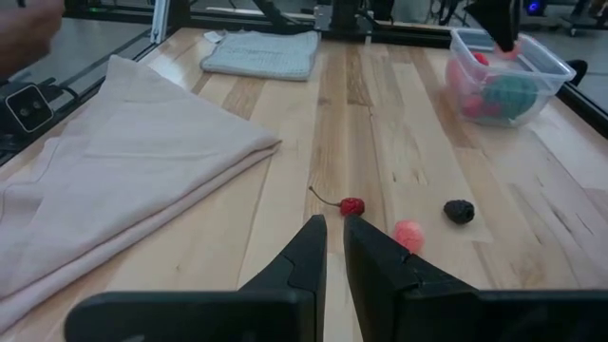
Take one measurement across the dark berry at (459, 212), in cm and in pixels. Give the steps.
True size ≈ 2.2 cm
Edge pixels: (459, 199), (459, 223)
Apparent size = 223 − 199 = 24 px
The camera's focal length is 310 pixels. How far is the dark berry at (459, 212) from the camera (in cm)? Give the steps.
Depth = focal length × true size / apparent size = 310 × 2.2 / 24 = 28.4 cm
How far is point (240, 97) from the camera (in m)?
0.448
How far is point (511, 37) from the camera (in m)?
0.363
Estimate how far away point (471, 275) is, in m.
0.247
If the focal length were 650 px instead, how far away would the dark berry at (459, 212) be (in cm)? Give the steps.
Depth = focal length × true size / apparent size = 650 × 2.2 / 24 = 59.6 cm
